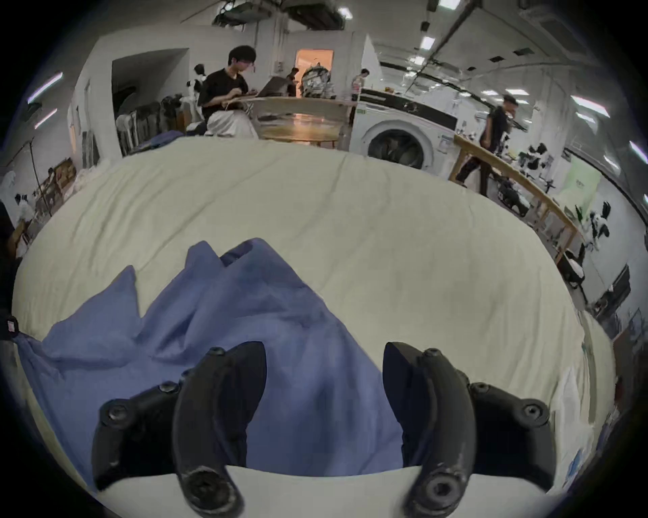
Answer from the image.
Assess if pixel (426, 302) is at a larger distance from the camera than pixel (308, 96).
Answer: No.
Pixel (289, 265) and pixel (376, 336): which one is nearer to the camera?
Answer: Pixel (376, 336).
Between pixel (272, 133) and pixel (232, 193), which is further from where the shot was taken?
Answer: Pixel (272, 133).
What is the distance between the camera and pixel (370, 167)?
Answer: 47.8 cm.
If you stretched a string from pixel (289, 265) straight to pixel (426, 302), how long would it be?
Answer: 16.5 cm.
